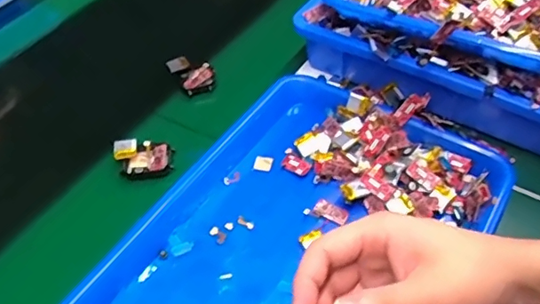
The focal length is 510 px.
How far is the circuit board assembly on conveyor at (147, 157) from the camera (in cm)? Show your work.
Endpoints: (112, 156), (173, 156)
Real size ≈ 5.7 cm
Size in the image = 173 - 112 = 61 px
Distance = focal length · real size / size in the image = 510 · 5.7 / 61 = 47.7 cm
